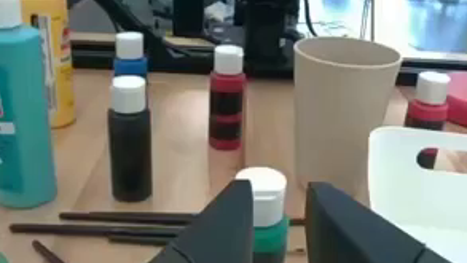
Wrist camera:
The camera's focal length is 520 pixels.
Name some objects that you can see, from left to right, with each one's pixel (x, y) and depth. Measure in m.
- black paint bottle: [129, 128], 0.393 m
- blue paint bottle: [131, 59], 0.511 m
- black stick: [168, 219], 0.397 m
- beige cup: [343, 85], 0.408 m
- red paint bottle: [427, 109], 0.444 m

